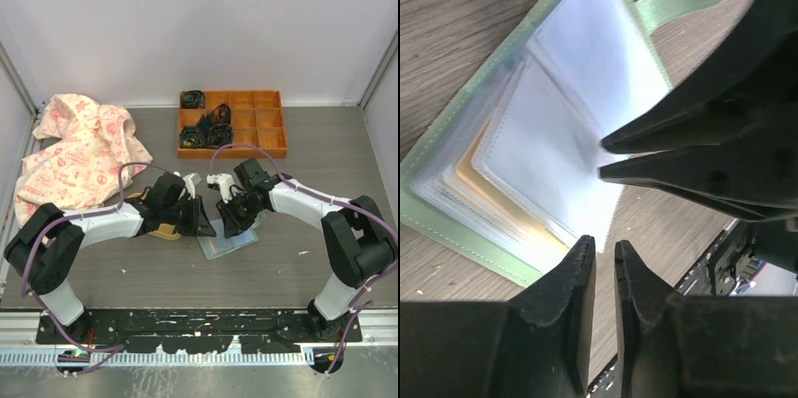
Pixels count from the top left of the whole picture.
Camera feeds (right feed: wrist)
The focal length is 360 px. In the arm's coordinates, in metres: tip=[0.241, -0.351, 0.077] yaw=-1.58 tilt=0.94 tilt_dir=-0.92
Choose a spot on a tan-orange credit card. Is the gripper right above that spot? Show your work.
Tan-orange credit card: at (483, 189)
Going straight down, the gripper lands at: (551, 221)
Gap right in the image ≈ -0.030 m
Gap up in the image ≈ 0.023 m
Image right, in the arm's axes = (cos(yaw), sin(yaw)) = (cos(-1.58), sin(-1.58)) = (-0.009, -1.000)
Image up, in the arm's axes = (-sin(yaw), cos(yaw)) = (1.000, -0.009)
Move = gap right × image right + gap up × image up = -0.030 × (-0.009, -1.000) + 0.023 × (1.000, -0.009) = (0.023, 0.030) m
New position = tip + move = (0.241, -0.351) + (0.023, 0.030) = (0.264, -0.321) m
Length of the move = √(0.023² + 0.030²) = 0.038 m
Lined up (within 0.02 m)? 0.038 ≥ 0.02, so no
